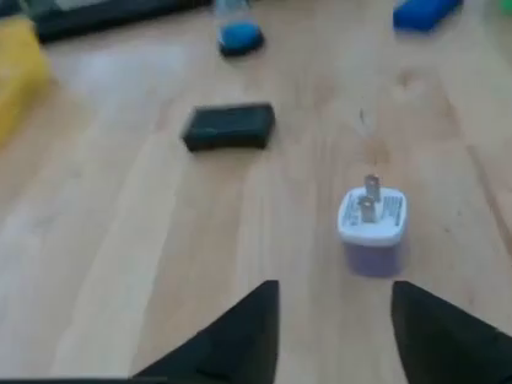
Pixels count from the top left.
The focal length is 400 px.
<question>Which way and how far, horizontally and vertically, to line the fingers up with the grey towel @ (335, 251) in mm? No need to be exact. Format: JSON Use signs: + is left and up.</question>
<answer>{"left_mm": null, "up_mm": null}</answer>
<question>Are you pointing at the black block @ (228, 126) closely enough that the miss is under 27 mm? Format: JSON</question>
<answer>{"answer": false}</answer>
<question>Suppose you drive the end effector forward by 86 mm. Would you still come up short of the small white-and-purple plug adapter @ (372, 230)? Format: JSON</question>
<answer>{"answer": false}</answer>
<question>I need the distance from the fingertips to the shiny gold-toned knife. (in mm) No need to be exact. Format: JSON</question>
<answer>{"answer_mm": null}</answer>
